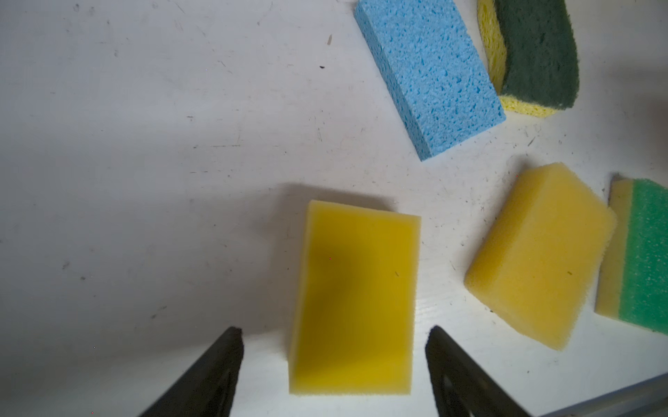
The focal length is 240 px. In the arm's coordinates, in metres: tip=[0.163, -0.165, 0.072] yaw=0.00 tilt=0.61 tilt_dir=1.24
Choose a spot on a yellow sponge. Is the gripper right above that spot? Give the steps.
Yellow sponge: pixel (351, 348)
Going straight down, the gripper lands at: (318, 307)
Offset right in the picture ~ 0.018 m
Offset up in the picture ~ -0.021 m
Picture right, in the arm's axes = (cos(yaw), sin(yaw)) = (cos(0.00), sin(0.00)) = (1.000, 0.000)
Picture up, in the arm's axes = (-sin(yaw), cos(yaw)) = (0.000, 1.000)
Move = offset right * picture right + offset up * picture up = 0.018 * (1.000, 0.000) + (-0.021) * (0.000, 1.000) = (0.018, -0.021) m
New position = tip + move = (0.163, -0.165) + (0.018, -0.021) = (0.181, -0.186) m
Distance to move = sqrt(0.018**2 + (-0.021)**2) = 0.028 m
Lined up (within 0.02 m)? 0.028 >= 0.02, so no
